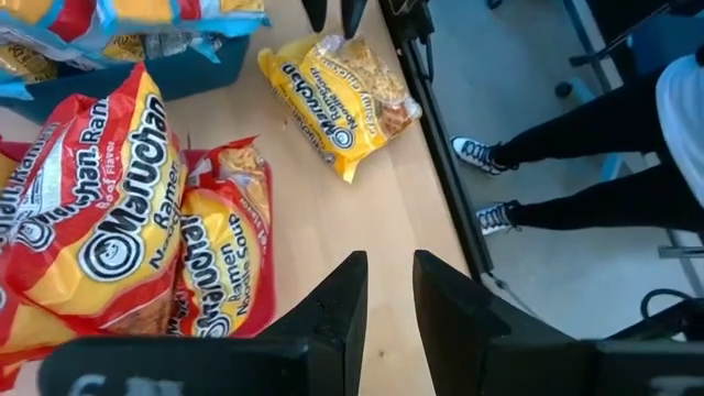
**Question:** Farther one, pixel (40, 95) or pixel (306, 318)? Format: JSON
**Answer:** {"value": "pixel (40, 95)"}

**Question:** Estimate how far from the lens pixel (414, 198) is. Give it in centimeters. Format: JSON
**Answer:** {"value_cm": 36.5}

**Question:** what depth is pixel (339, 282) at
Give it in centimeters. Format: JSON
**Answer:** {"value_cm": 8.2}

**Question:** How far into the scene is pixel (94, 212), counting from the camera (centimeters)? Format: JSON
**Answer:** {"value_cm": 15.2}

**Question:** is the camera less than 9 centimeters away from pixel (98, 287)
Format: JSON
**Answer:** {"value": false}

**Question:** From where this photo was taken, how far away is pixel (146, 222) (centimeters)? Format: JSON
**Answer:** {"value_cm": 15.6}

